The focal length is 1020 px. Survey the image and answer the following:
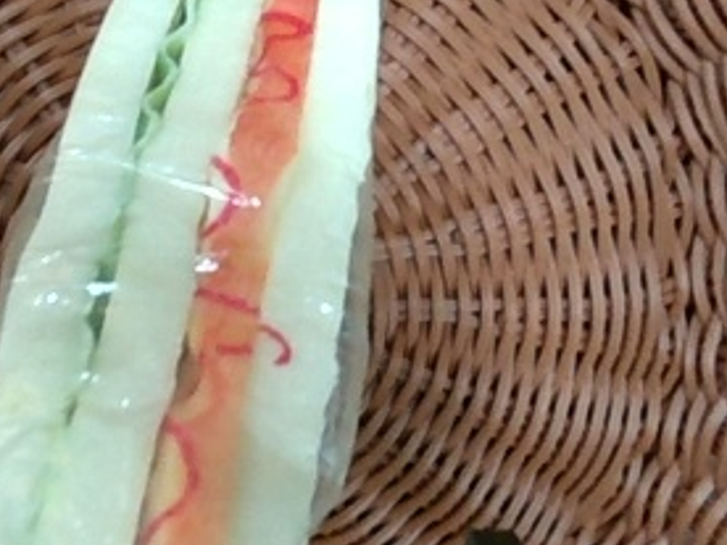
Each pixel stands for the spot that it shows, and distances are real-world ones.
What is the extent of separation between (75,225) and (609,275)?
0.414 ft

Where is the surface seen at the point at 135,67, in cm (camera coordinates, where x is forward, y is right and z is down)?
(17.0, -3.9, -3.5)

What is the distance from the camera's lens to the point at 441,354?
0.234 m

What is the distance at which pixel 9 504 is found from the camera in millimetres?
131

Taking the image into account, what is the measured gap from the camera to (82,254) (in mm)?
151

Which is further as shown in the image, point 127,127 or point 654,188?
point 654,188

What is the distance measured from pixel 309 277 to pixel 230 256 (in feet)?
0.041

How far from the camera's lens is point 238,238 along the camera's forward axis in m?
0.155

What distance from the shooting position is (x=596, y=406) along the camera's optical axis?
0.241m

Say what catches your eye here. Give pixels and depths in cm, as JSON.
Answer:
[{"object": "sandwich", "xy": [190, 367], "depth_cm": 14.4}, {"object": "basket", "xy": [662, 101], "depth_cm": 22.9}]

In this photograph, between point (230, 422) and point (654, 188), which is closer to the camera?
point (230, 422)

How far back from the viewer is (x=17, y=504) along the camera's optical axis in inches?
5.16

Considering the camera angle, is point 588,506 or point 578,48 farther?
point 588,506

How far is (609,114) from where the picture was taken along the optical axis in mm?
225

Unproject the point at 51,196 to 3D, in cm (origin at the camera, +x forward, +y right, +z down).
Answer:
(15.7, -4.9, -1.2)

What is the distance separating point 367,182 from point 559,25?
0.241 feet

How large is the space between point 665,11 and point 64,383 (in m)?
0.146

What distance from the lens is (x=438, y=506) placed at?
245 millimetres
